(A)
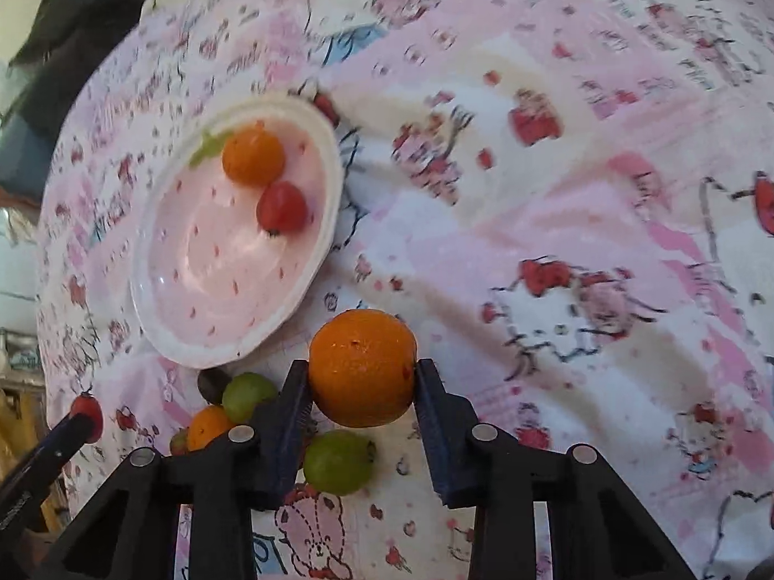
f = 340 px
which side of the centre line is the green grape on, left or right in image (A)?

left

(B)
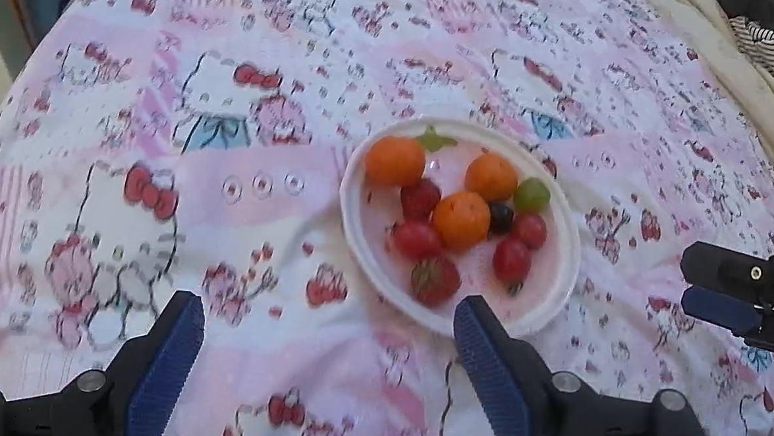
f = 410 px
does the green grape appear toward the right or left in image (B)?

right

